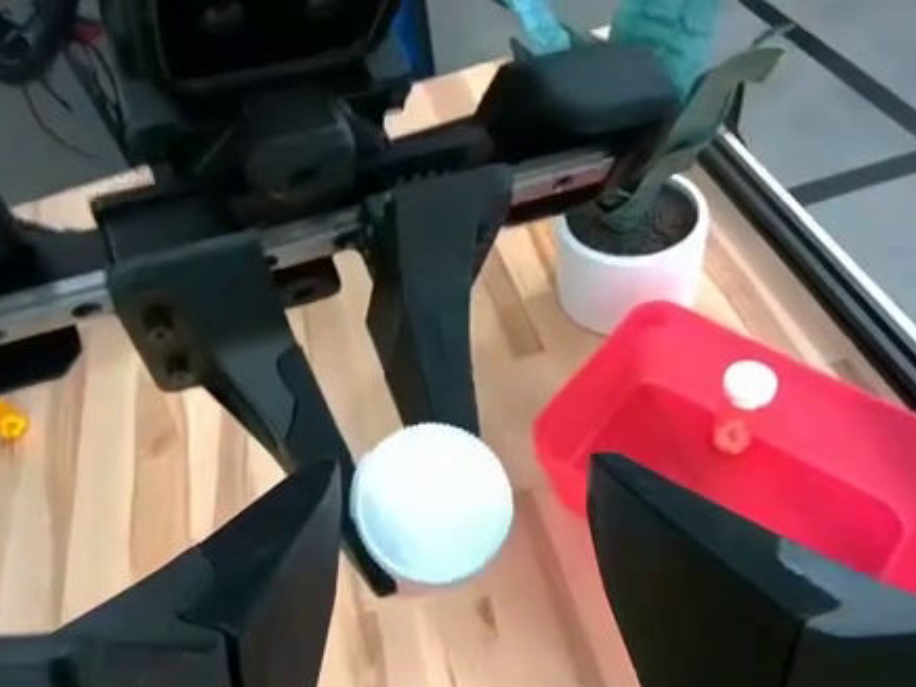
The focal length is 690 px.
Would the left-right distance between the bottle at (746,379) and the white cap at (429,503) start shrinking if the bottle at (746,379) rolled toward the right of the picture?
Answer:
No
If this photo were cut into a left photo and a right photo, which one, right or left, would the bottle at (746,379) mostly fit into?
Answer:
Right
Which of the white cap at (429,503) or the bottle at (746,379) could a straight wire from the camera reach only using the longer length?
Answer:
The bottle
